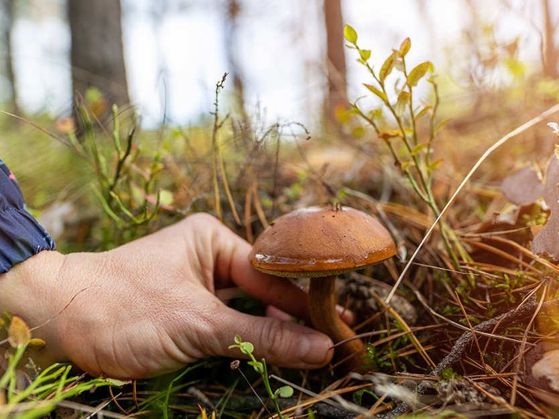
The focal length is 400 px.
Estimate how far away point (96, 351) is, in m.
0.181
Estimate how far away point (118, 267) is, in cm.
20.3
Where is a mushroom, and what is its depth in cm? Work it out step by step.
Pixel: (323, 261)
Endpoints: (305, 208), (358, 367)
Span in the image = √((358 − 305)² + (367 − 208)²) = 168 px
Actual span ≈ 7.7 cm
Distance = focal length × actual span ÷ span in the image = 400 × 7.7 ÷ 168 = 18.3 cm
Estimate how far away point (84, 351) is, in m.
0.180
